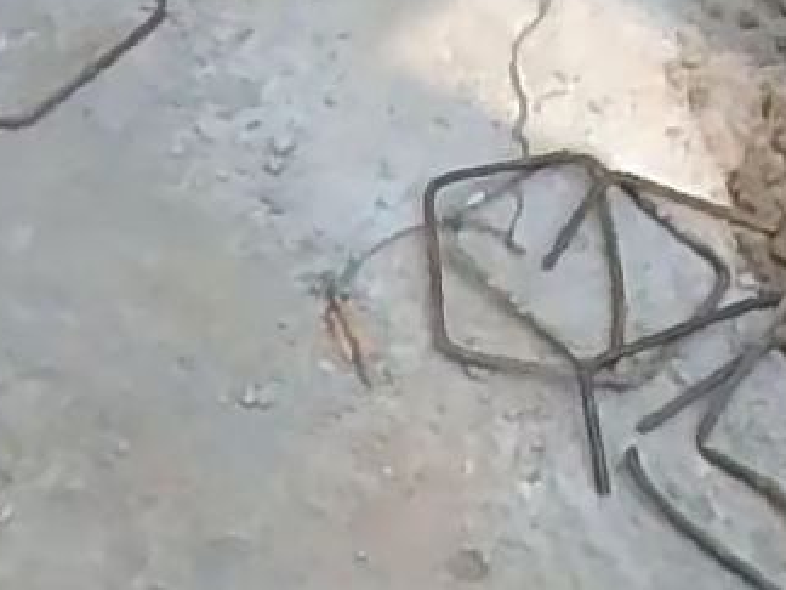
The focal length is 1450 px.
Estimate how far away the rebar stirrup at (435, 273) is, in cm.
56.6
